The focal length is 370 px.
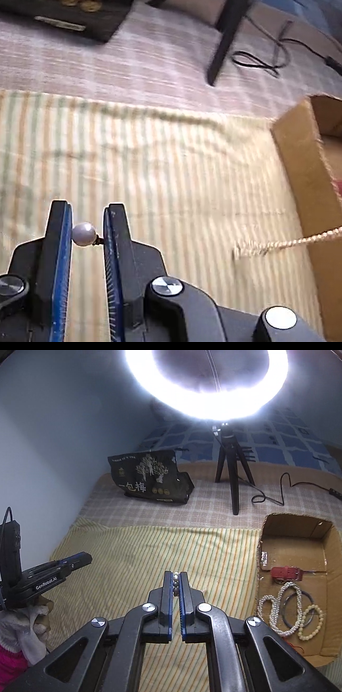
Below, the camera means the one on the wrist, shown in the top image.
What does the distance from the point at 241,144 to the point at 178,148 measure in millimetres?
81

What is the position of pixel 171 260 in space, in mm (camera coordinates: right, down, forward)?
(3, 67, 279)

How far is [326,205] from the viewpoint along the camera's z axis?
33.7 cm

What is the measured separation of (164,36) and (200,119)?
119mm

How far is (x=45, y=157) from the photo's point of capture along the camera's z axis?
0.259m

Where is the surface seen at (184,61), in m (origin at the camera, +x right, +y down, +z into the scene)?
(0.017, -0.120, 0.402)

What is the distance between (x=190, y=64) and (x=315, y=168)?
0.177 metres

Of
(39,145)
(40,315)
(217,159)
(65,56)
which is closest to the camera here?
(40,315)

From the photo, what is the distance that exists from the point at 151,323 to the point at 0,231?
0.576ft

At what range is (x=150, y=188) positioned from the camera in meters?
0.298

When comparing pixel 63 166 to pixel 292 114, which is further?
pixel 292 114

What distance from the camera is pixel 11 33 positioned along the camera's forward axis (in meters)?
0.293

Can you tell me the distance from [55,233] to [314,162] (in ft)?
1.004

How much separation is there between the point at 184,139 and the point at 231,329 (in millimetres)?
266

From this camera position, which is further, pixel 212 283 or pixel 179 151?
pixel 179 151

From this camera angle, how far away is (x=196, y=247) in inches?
11.64

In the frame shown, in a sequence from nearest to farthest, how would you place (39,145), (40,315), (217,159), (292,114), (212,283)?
(40,315) → (39,145) → (212,283) → (217,159) → (292,114)

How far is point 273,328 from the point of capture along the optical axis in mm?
74

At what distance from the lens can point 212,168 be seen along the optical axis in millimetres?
341

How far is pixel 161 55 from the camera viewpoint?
1.266ft

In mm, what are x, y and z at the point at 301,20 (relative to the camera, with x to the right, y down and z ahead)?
(270, -279, 661)

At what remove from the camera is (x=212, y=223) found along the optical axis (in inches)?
12.42

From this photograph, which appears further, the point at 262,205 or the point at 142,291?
the point at 262,205
